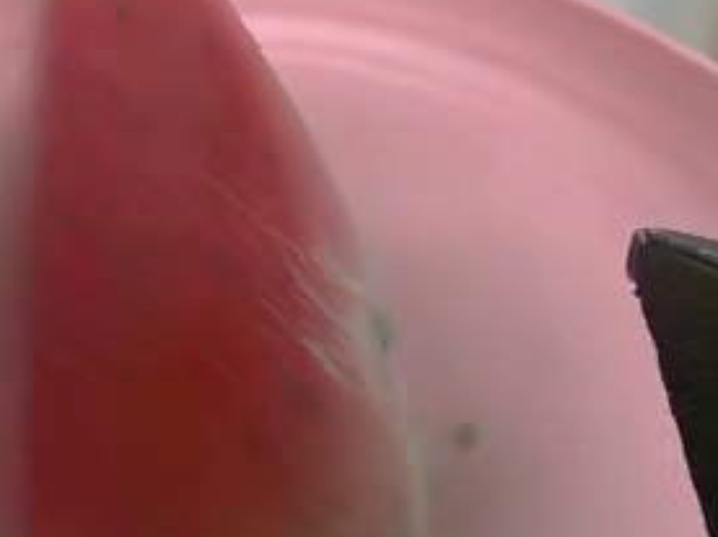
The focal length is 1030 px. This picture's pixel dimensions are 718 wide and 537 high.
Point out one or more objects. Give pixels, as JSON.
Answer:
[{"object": "wedge", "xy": [172, 408]}]

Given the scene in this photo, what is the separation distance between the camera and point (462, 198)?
180 mm

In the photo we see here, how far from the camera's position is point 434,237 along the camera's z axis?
0.174m

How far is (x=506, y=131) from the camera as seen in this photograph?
188 mm

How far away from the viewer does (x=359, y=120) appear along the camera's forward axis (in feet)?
0.609

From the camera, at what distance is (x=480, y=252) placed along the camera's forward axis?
175 millimetres

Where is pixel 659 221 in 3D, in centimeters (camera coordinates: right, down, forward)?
(5.0, -0.8, 18.1)

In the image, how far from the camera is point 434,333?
0.533 feet

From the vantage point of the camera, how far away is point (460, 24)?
194 mm

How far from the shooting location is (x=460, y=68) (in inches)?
7.60
